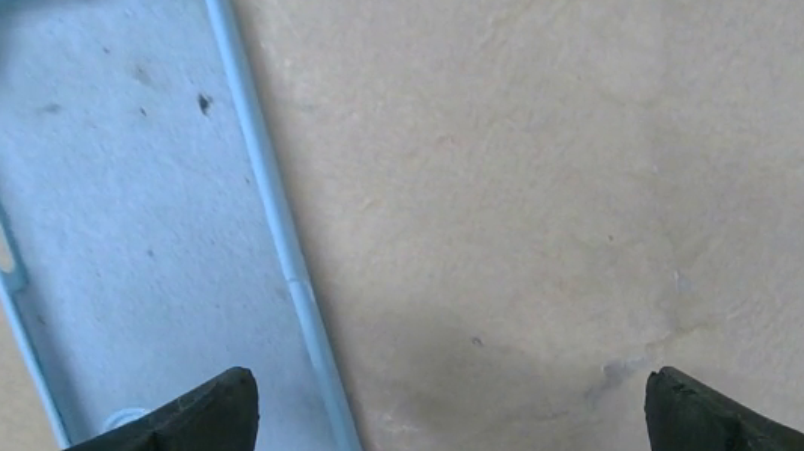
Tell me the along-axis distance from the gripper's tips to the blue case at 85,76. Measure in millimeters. About 65 mm along the axis.
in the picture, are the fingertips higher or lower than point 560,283 In the picture, the fingertips appear lower than point 560,283.
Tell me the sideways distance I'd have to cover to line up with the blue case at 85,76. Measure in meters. For the blue case at 85,76: 0.091 m left.
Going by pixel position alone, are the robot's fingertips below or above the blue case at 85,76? In the camera image, the robot's fingertips are below the blue case at 85,76.
